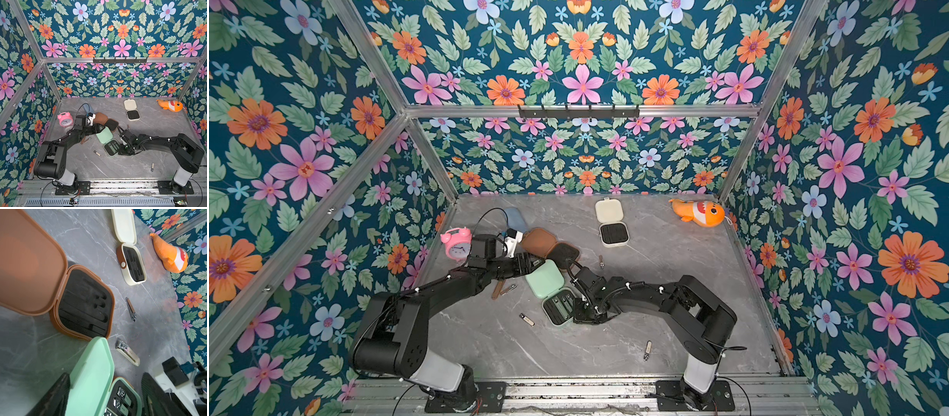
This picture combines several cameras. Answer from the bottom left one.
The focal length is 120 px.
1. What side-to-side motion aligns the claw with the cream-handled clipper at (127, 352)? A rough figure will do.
4 centimeters right
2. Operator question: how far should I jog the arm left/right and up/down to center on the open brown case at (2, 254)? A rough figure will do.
11 centimeters left, 9 centimeters up
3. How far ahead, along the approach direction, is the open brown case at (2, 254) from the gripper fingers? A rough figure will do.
7 centimeters
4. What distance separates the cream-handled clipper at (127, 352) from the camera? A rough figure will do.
24 centimeters
